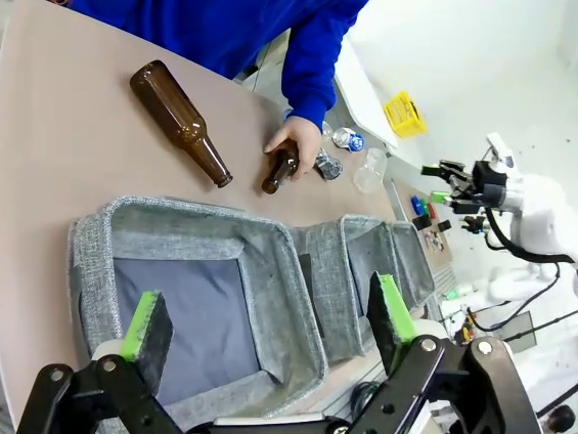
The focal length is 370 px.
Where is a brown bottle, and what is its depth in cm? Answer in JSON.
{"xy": [153, 85], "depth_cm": 45.5}
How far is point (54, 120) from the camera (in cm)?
36.4
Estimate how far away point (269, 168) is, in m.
0.680
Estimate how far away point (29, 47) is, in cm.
36.3
